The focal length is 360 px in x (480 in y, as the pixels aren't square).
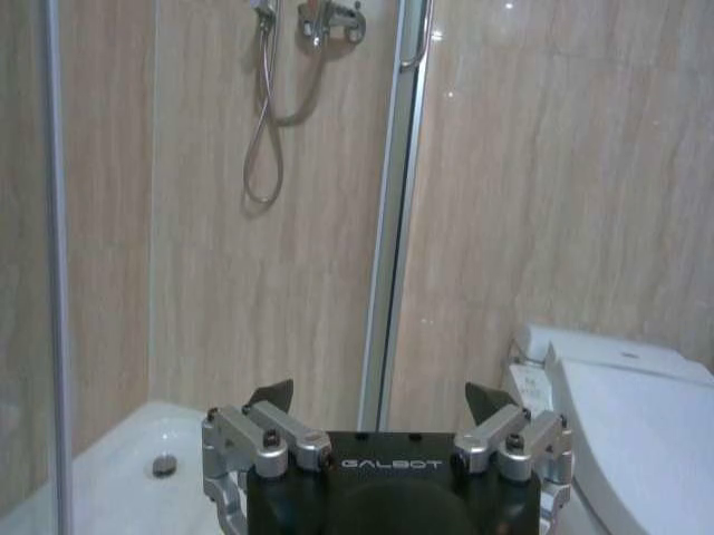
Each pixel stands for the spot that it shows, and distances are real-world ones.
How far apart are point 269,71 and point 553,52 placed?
2.879ft

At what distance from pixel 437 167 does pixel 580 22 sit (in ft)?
1.697

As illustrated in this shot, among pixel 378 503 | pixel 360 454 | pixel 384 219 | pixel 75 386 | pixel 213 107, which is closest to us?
pixel 378 503

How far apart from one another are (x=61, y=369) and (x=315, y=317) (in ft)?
2.390

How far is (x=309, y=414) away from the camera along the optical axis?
126.5 centimetres

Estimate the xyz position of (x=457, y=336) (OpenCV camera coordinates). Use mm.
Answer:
(315, 161, 1207)

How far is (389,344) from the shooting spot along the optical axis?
2.794 feet

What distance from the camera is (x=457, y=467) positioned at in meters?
0.137

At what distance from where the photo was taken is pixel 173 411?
50.47 inches

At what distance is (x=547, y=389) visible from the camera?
2.995 feet

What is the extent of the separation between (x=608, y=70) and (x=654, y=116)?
17.3cm

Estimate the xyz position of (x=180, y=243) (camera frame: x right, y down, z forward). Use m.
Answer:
(-0.624, -0.071, 1.239)

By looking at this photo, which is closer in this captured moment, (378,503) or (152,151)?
(378,503)

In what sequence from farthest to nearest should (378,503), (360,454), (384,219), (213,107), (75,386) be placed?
(213,107) → (75,386) → (384,219) → (360,454) → (378,503)

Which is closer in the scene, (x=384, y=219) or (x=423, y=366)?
(x=384, y=219)

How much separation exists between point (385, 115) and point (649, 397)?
868mm

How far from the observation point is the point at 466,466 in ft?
0.442

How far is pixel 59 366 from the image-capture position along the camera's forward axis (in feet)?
1.888

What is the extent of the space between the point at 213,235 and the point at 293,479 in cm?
120.8

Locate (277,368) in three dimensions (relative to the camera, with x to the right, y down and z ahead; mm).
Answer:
(-296, 252, 1260)

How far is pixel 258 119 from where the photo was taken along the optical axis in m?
1.183

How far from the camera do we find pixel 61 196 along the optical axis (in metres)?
0.552

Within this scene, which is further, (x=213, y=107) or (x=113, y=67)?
(x=213, y=107)
